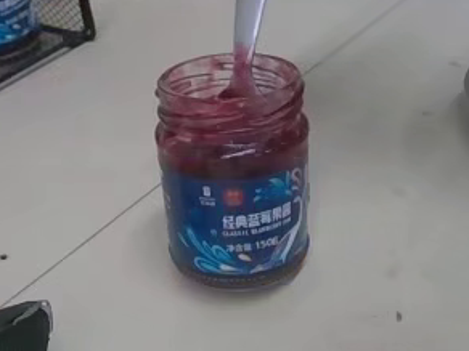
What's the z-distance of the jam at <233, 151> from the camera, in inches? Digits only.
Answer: 8.4
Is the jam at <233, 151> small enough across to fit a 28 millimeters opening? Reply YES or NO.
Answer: NO
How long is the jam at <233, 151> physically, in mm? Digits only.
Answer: 87
